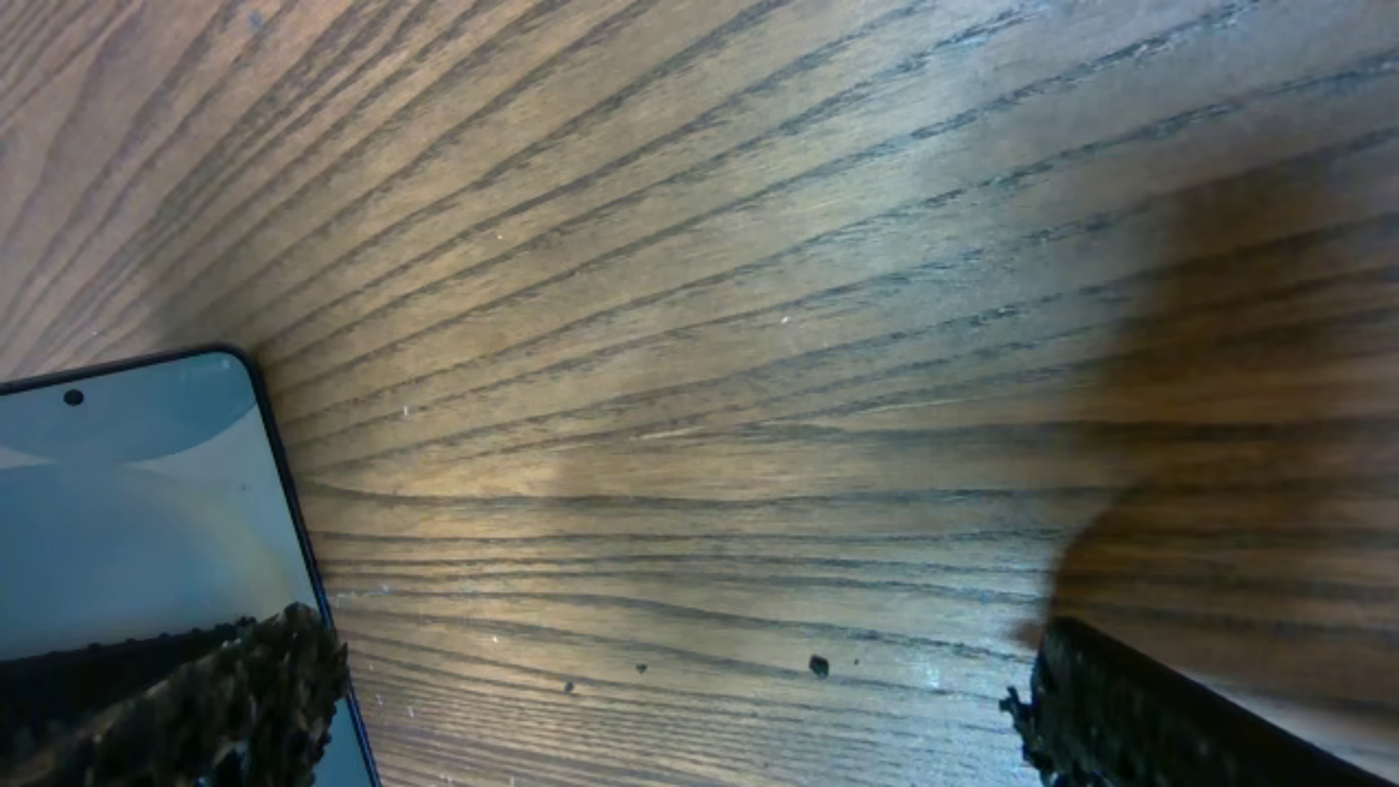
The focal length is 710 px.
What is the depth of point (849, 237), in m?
0.100
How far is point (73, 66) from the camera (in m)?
0.185
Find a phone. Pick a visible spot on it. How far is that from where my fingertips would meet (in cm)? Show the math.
Where the fingertips would meet: pixel (692, 650), depth ≈ 9.5 cm
Phone: pixel (154, 532), depth ≈ 16.4 cm
Ahead = object depth - fingertip depth = 16.4 - 9.5 = 6.9 cm
Right of the fingertips ≈ -12.6 cm
Down from the fingertips ≈ -0.2 cm
Distance = √(ahead² + right² + down²) = √(6.9² + (-12.6)² + (-0.2)²) = 14.4 cm
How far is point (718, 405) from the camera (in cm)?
11.8
